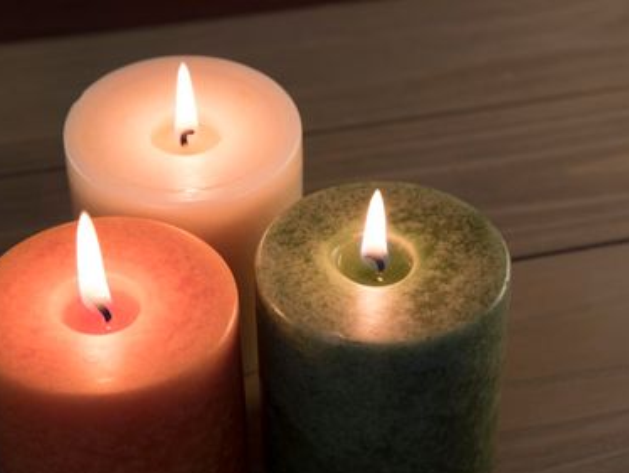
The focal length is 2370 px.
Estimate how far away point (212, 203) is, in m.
0.733
